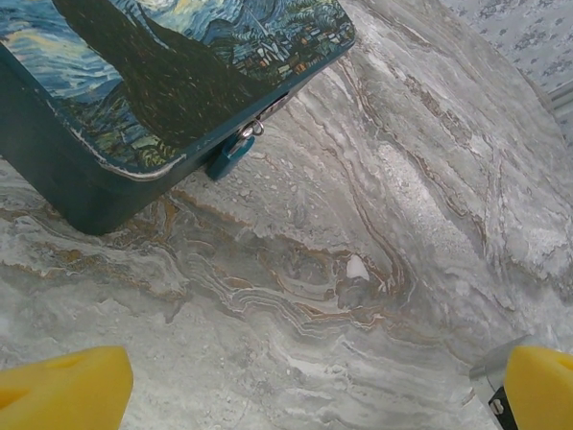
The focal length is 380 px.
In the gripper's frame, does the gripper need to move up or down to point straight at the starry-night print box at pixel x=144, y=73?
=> You'd move up.
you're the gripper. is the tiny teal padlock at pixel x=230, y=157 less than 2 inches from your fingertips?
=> no
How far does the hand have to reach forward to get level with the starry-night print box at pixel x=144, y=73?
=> About 68 millimetres.
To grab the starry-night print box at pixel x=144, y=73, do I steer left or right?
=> Left, judging by the image.
